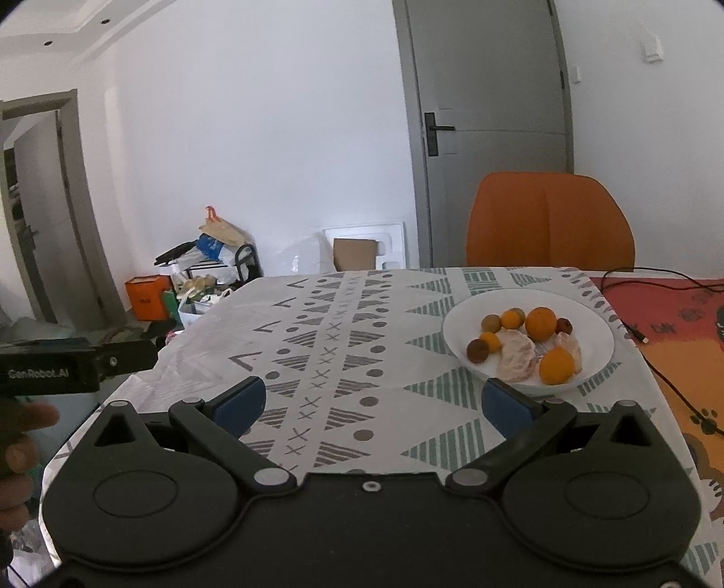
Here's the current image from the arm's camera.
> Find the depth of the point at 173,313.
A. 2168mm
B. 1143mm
A
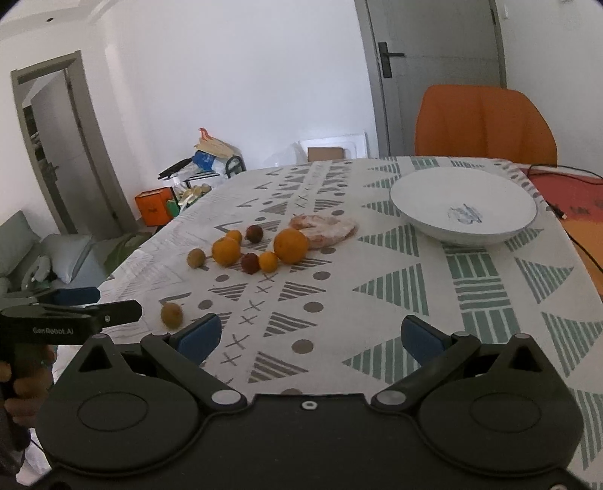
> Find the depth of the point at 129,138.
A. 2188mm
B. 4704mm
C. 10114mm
A
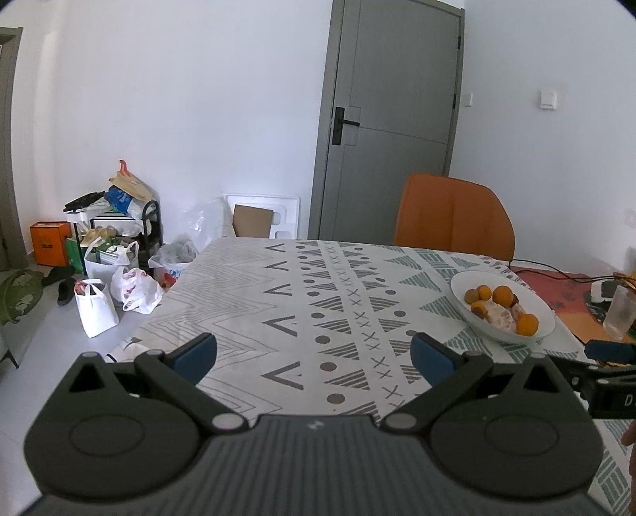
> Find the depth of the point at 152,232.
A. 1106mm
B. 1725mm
B
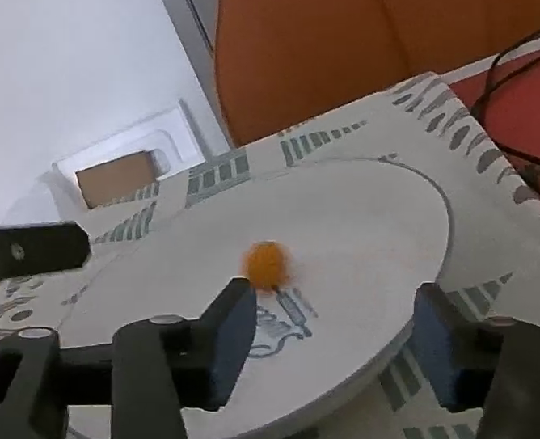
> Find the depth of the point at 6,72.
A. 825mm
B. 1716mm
B
